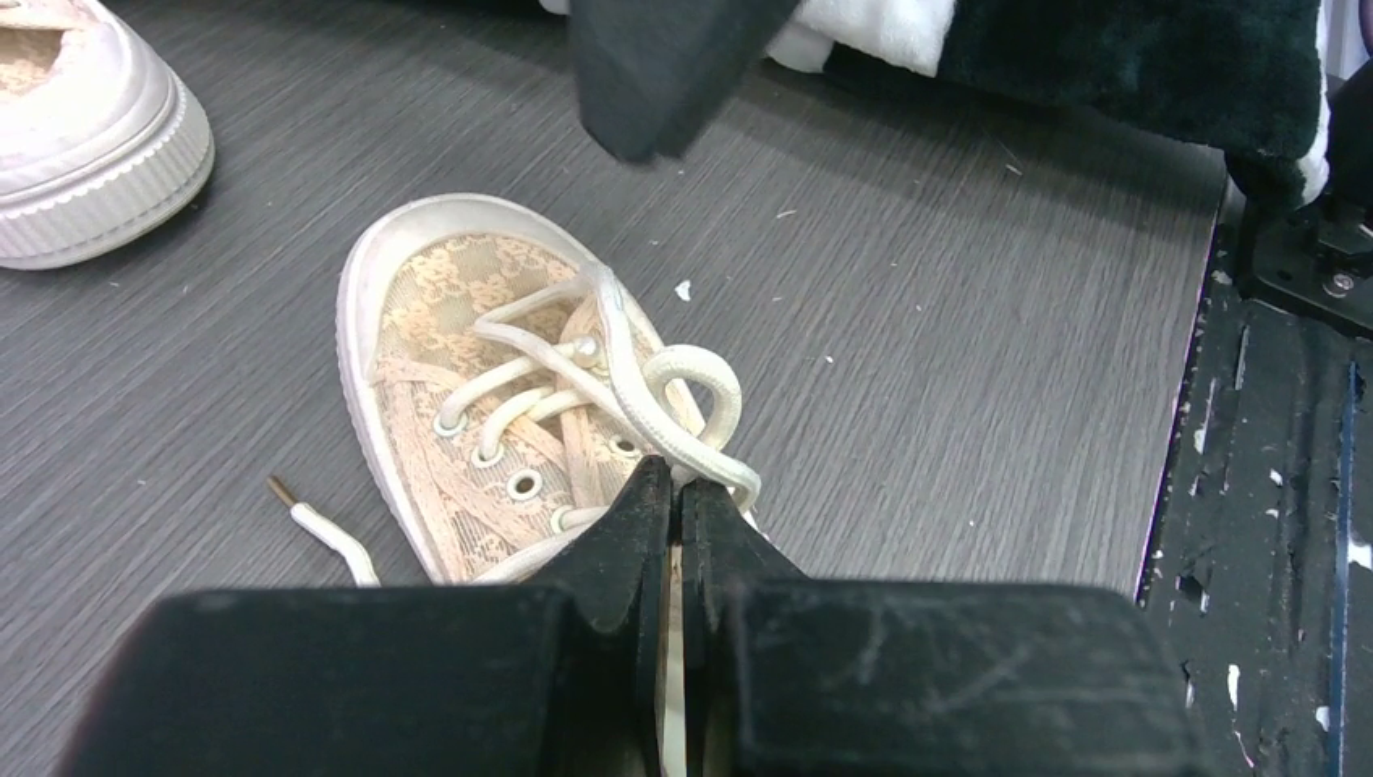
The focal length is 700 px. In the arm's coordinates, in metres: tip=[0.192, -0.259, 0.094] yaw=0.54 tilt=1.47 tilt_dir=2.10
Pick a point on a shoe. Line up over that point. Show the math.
Shoe: at (107, 146)
Spot straight below the gripper: (674, 476)
Offset right in the image ~ -0.189 m
Offset up in the image ~ 0.127 m
Image right, in the arm's axes = (cos(yaw), sin(yaw)) = (cos(0.54), sin(0.54)) = (0.858, 0.514)
Image up, in the arm's axes = (-sin(yaw), cos(yaw)) = (-0.514, 0.858)
Move = offset right * image right + offset up * image up = -0.189 * (0.858, 0.514) + 0.127 * (-0.514, 0.858) = (-0.227, 0.012) m
Goal = tip + move = (0.192, -0.259) + (-0.227, 0.012) = (-0.035, -0.247) m
Length of the move = sqrt((-0.227)**2 + 0.012**2) = 0.227 m
Already lined up (within 0.02 m)? 0.227 >= 0.02, so no
